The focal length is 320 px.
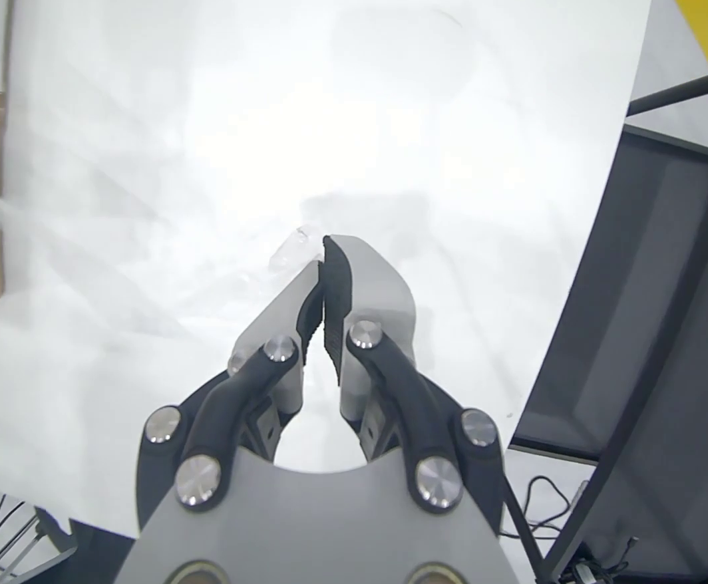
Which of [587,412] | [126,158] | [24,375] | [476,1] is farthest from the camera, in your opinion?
[587,412]

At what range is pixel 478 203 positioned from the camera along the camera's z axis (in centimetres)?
17.3

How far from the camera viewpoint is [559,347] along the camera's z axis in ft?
2.635

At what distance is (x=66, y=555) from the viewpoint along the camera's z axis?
501mm

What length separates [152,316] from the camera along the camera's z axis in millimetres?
201

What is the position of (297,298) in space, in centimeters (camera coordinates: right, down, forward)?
(-2.0, 0.3, 10.5)

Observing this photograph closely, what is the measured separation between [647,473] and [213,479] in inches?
25.69

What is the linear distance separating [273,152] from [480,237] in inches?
4.93

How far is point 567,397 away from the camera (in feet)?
2.756

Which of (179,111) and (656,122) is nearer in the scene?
(179,111)

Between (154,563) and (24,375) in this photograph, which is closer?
(154,563)

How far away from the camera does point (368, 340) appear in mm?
86

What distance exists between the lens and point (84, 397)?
22.4cm

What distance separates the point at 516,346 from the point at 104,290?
0.267 meters

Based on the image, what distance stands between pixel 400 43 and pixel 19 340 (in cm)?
32.6

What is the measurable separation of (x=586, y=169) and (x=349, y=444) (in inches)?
8.78

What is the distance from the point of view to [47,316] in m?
0.204

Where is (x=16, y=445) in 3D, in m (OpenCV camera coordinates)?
(-0.289, 0.135, 0.242)

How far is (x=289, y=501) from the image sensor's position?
0.193 feet

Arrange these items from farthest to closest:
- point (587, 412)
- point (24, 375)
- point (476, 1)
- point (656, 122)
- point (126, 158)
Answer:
point (587, 412)
point (656, 122)
point (24, 375)
point (126, 158)
point (476, 1)

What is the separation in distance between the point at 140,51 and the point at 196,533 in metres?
0.221

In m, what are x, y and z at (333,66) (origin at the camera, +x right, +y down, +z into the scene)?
(-0.011, -0.117, 0.153)
